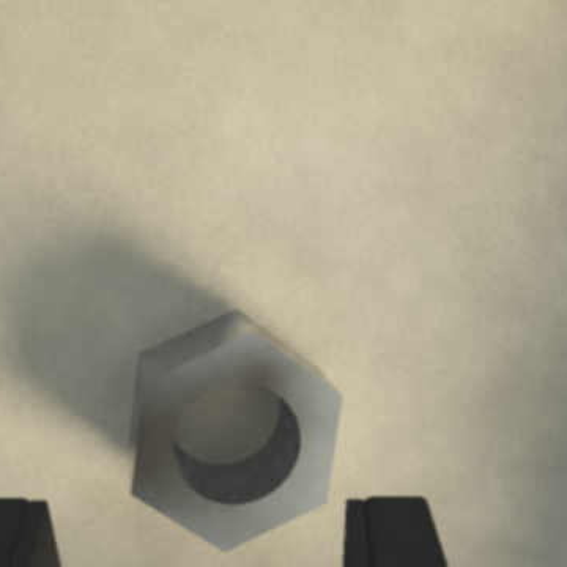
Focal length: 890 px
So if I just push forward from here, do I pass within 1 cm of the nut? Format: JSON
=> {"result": false}
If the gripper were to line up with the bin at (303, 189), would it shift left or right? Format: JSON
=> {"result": "right"}
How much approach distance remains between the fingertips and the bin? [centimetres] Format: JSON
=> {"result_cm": 6.2}
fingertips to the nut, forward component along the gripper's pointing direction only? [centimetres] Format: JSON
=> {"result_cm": 3.3}
